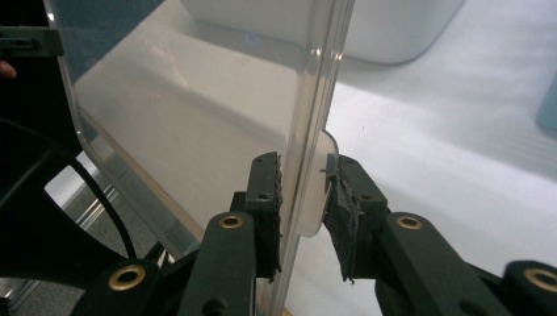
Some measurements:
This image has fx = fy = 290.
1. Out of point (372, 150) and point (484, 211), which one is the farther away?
Point (372, 150)
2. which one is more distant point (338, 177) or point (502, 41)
Point (502, 41)
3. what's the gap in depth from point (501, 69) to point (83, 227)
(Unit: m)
0.877 m
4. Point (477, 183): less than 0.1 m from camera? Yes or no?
No
